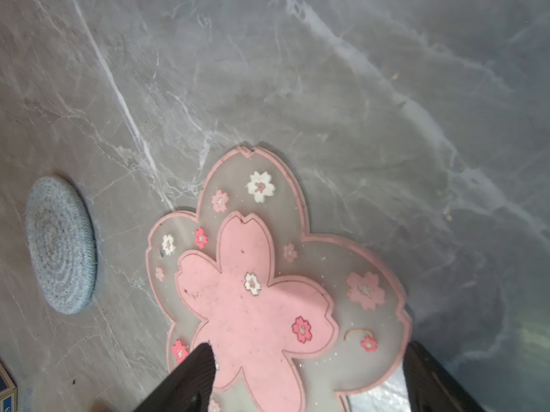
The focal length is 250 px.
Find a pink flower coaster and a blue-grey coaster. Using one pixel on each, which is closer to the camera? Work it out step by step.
Pink flower coaster: at (256, 292), depth ≈ 12.6 cm
Blue-grey coaster: at (59, 227), depth ≈ 19.8 cm
Comparison: 12.6 < 19.8
Answer: pink flower coaster
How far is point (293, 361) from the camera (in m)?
0.12
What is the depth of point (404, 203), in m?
0.09
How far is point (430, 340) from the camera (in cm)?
9.3
